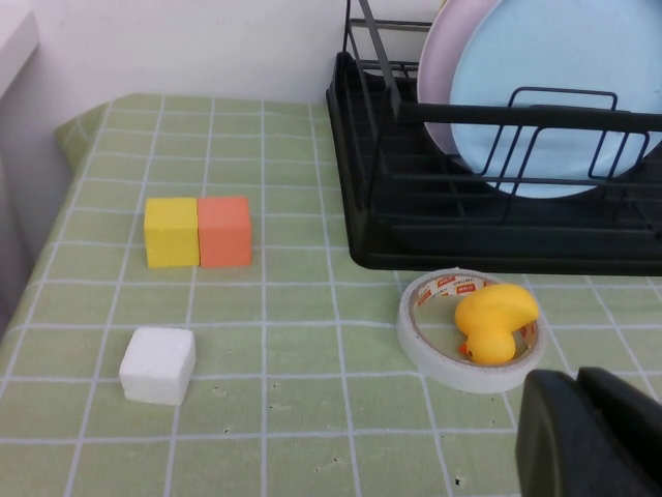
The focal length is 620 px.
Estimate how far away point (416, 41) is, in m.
0.670
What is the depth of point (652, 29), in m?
0.486
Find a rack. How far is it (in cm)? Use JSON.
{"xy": [362, 222], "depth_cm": 46.3}
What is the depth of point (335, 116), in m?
0.627
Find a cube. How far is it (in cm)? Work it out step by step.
Position in the image: (156, 364)
Opposite edges: (152, 402), (161, 327)
Apparent span = sqrt((161 - 152)^2 + (402 - 327)^2) = 76 px
Real span ≈ 4.3 cm
Depth = focal length * real span / apparent span = 620 * 4.3 / 76 = 35.1 cm
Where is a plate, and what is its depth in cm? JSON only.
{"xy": [559, 72], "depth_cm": 49.9}
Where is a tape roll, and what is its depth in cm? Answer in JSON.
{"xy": [424, 347], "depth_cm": 38.8}
